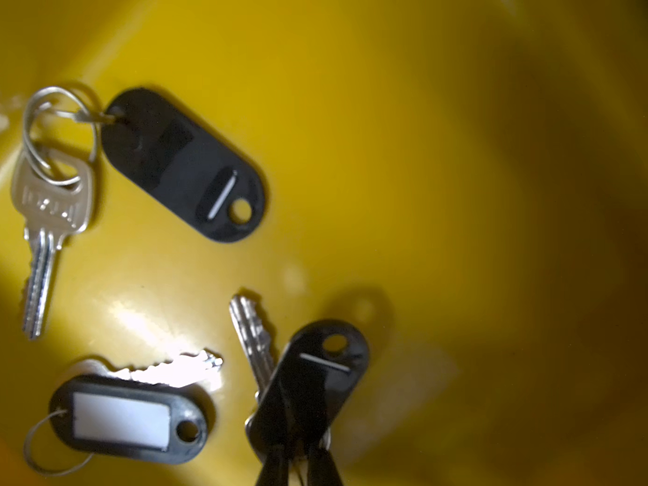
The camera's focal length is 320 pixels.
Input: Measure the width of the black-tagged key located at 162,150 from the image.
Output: 22 mm
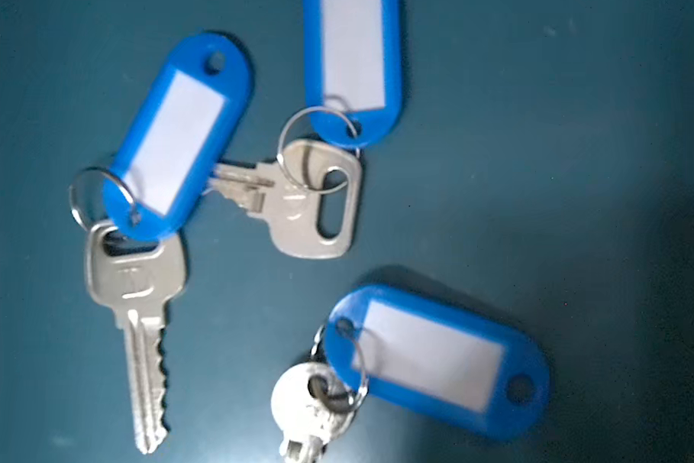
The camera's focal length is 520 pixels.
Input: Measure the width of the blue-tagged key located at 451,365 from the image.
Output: 23 mm
